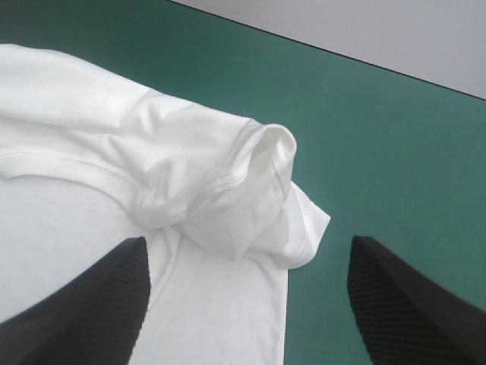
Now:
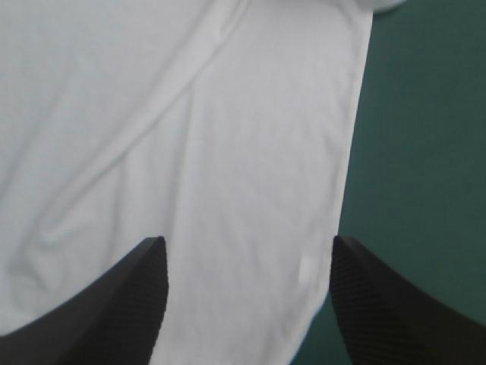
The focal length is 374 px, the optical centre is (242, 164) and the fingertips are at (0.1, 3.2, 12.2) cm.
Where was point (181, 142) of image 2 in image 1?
out of view
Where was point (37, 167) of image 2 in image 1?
out of view
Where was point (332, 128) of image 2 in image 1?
out of view
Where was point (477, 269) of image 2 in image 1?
out of view
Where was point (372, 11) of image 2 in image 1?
[287, 268]
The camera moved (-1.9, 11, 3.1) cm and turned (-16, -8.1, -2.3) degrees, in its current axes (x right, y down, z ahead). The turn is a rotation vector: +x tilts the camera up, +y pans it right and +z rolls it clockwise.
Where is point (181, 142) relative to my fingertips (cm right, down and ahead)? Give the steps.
Match in image 1: out of view, so can't triangulate
Estimated depth ~ 29.8 cm
Right of the camera = (x - centre x) * depth / focal length = (181 - 242) * 29.8 / 374 = -4.9 cm
Down from the camera = (y - centre y) * depth / focal length = (142 - 164) * 29.8 / 374 = -1.8 cm
From the fingertips = (right, down, depth) - fingertips = (-4.9, -1.8, 29.8) - (0.1, 3.2, 12.2) = (-5.0, -5.0, 17.6) cm
Between the fingers? no
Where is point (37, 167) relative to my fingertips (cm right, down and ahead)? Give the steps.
Match in image 1: out of view, so can't triangulate
Estimated depth ~ 31.9 cm
Right of the camera ~ -17.3 cm
Down from the camera ~ 0.3 cm
From the fingertips = (right, down, depth) - fingertips = (-17.3, 0.3, 31.9) - (0.1, 3.2, 12.2) = (-17.4, -2.9, 19.7) cm
Between the fingers? no
